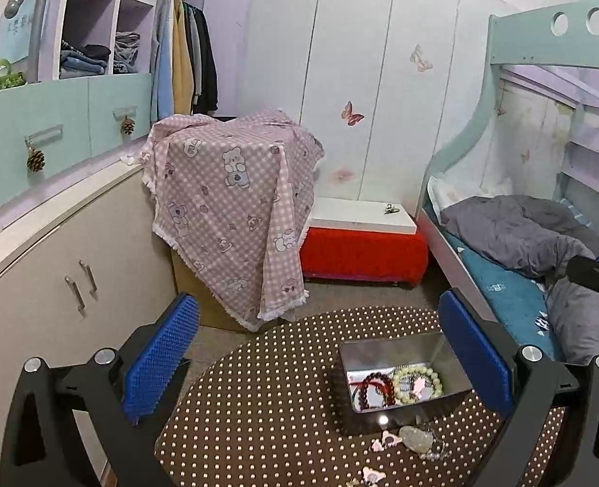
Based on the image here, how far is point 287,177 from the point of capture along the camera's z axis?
0.893 meters

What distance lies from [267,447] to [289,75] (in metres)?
1.545

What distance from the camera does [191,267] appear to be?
1069 mm

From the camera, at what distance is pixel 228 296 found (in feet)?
3.583

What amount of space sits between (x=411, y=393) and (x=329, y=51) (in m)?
1.518

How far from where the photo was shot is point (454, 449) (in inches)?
9.66

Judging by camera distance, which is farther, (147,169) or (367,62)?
(367,62)

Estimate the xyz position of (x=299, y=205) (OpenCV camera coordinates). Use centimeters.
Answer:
(-0.1, -16.2, 127.4)

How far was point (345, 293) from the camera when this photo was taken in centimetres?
155.8

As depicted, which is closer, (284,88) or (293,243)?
(293,243)

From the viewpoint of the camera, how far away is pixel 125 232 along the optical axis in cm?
78.8

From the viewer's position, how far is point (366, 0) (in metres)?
1.130

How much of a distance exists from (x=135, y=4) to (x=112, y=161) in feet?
1.857

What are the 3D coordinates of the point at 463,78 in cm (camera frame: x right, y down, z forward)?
(91.0, -90.3, 129.6)

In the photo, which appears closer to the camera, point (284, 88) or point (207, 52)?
point (207, 52)

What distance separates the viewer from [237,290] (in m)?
1.075

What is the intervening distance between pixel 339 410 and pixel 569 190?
2.285 m

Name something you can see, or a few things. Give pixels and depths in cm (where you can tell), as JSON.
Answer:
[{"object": "dark red bead bracelet", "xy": [373, 389]}, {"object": "chain", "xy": [417, 437]}, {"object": "red bench", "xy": [363, 249], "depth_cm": 145.9}, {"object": "round brown polka-dot table", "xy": [269, 418], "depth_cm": 29.3}, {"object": "pale green bead bracelet", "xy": [417, 382]}, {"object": "silver metal tin", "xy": [455, 365]}]
